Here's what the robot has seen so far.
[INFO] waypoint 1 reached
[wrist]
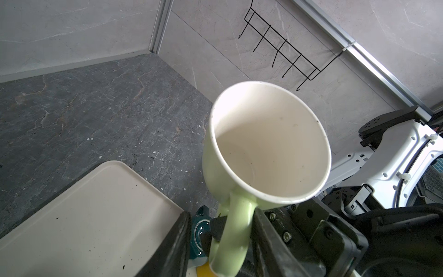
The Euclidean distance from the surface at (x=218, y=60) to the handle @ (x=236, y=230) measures seventy-two centimetres.
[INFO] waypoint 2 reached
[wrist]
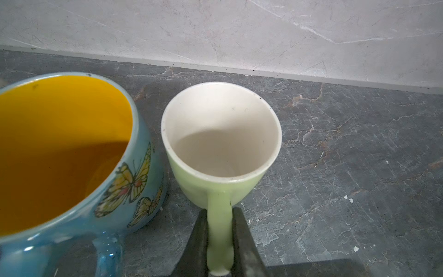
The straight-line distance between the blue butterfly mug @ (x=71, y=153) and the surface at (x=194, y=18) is twenty-four centimetres.
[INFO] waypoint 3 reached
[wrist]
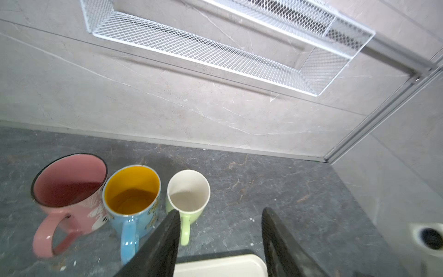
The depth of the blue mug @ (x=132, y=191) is thirty-two centimetres.
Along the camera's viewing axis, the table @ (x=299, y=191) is fifty-three centimetres out.
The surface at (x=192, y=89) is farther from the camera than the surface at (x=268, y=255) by thirty-three centimetres.
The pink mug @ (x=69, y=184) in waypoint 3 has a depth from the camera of twenty-seven centimetres.
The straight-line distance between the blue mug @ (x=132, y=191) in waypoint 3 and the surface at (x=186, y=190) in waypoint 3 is eleven centimetres.
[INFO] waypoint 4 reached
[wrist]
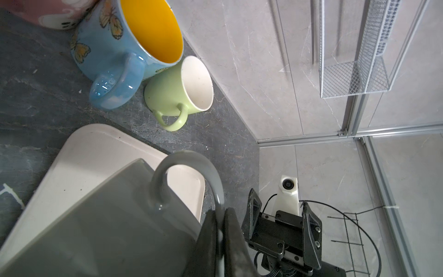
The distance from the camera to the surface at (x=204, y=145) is forty-two centimetres.
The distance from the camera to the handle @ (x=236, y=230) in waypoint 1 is eight centimetres.
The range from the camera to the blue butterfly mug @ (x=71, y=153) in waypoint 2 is thirteen centimetres.
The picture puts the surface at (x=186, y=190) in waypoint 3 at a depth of thirty-five centimetres.
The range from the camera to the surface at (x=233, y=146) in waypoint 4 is fifty-eight centimetres.
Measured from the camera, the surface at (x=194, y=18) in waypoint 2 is twenty-five centimetres away.
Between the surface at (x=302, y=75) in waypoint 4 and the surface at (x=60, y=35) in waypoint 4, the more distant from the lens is the surface at (x=302, y=75) in waypoint 4.
